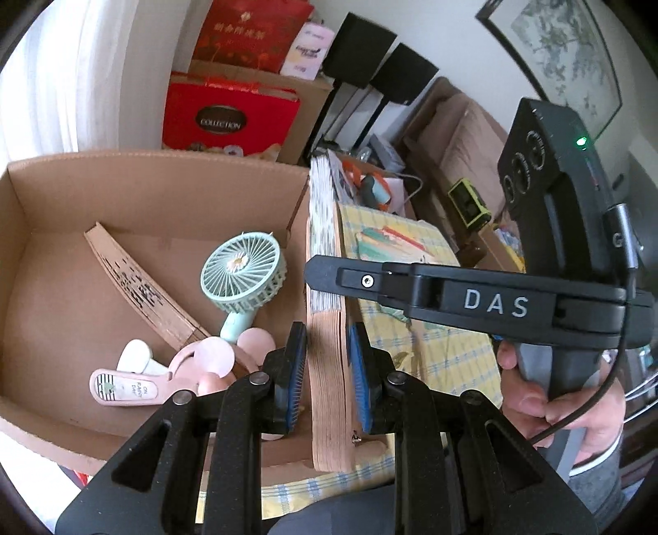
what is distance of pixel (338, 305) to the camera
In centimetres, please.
12.6 centimeters from the camera.
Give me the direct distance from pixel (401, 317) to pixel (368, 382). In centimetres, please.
28.0 centimeters
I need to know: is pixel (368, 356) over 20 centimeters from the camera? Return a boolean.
False
